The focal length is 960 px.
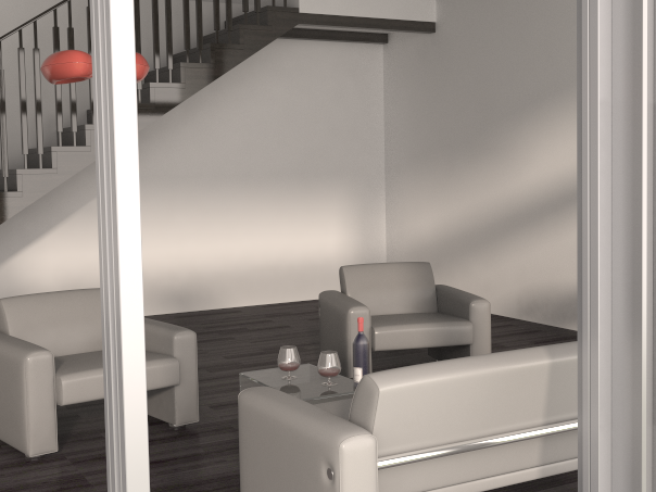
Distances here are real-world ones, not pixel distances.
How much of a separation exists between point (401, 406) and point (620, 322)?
759 mm

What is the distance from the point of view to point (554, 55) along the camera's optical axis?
7939mm

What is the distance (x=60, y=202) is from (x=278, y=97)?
2422 mm

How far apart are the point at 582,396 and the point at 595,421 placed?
0.30ft

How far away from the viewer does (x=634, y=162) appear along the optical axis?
9.55ft

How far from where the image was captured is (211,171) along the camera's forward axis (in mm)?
9450

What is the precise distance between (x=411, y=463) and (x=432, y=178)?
258 inches

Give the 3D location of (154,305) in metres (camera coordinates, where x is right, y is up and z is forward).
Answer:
(-1.65, -0.57, 9.27)

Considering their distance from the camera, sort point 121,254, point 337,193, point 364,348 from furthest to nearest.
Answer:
1. point 337,193
2. point 364,348
3. point 121,254

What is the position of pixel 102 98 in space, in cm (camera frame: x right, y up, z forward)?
(-52, 34, 223)

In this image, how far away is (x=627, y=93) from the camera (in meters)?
2.92

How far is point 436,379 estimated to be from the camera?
3.22m

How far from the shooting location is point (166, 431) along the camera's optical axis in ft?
16.9

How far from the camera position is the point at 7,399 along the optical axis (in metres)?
4.80

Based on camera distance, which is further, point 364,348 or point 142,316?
point 364,348

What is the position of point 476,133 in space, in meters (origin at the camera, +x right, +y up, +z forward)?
(1.38, 1.05, 8.93)

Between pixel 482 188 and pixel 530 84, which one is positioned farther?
pixel 482 188

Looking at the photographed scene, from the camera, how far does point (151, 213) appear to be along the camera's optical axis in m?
9.20

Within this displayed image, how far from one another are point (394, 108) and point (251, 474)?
6.96 m

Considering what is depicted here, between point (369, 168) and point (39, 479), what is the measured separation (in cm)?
643

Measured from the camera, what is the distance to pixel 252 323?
8665 millimetres

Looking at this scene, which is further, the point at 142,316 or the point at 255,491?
the point at 255,491

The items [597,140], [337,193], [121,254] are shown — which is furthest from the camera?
[337,193]
